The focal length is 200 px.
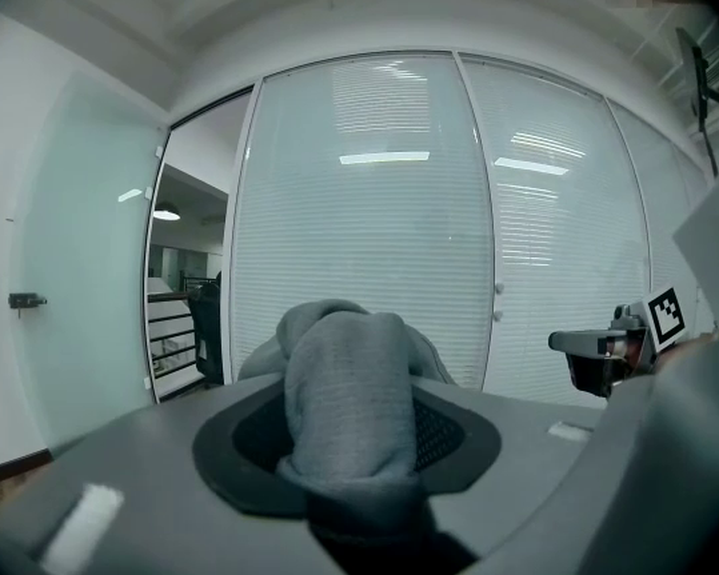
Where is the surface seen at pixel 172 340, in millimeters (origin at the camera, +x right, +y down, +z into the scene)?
(-1849, 570, 1522)

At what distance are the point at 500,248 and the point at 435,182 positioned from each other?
0.358 metres

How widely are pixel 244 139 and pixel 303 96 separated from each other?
386mm

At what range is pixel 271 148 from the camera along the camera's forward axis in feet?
2.609

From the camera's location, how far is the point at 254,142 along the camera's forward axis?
31.78 inches

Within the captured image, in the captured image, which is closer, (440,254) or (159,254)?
(440,254)

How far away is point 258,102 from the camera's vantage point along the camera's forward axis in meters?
0.800

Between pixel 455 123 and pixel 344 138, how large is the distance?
496 mm

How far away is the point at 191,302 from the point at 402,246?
1694 millimetres

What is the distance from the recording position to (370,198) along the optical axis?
0.747 metres

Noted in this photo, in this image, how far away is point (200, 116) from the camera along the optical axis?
36.53 inches

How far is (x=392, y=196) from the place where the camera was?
0.735 m

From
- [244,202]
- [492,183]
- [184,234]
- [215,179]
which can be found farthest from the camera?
[184,234]

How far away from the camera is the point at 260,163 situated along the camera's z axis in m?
0.804

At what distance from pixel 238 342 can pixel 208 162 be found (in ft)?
6.707

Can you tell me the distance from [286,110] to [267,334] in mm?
1128

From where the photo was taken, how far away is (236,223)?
827mm

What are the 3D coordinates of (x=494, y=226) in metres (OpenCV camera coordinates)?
(0.517, -0.226, 0.679)

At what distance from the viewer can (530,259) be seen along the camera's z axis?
669 millimetres

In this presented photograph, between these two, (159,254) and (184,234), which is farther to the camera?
(184,234)

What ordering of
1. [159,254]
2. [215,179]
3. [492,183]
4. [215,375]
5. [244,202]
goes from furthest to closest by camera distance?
[159,254], [215,179], [215,375], [244,202], [492,183]

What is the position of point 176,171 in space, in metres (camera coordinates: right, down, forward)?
(-1.731, -1.097, 1.301)

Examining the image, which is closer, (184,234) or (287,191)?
(287,191)
